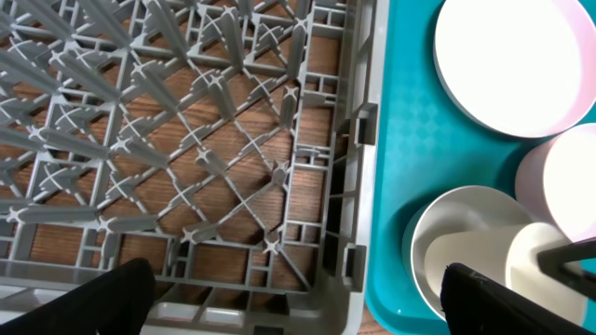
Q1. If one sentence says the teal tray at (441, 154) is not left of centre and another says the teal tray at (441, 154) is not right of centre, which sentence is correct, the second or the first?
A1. The first

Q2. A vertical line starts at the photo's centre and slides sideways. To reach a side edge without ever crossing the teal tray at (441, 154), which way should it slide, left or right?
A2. Left

